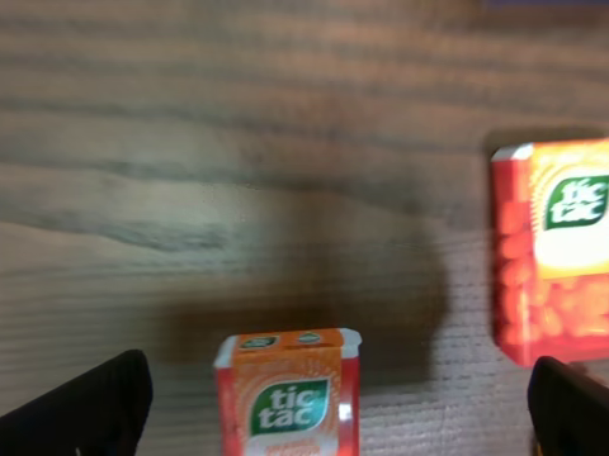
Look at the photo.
Prompt: In terms of distance from the camera, by what margin does the end box seen at (287,395) exceed point (567,413), in millimetres?
Response: 36 mm

Prompt: In this picture, how far from the camera is point (164,426), in millimetres?
Response: 124 mm

Prompt: How far off is point (477,138) from whoever took this picture, in millimetres?
Response: 120 mm

Prompt: the depth at point (363,85), in millimetres?
Response: 117 mm

Prompt: 200 mm — is point (357,316) closer than that to the camera?
Response: yes

Prompt: What distance is point (385,393) from the camera at, in millimetres?
Response: 126 mm

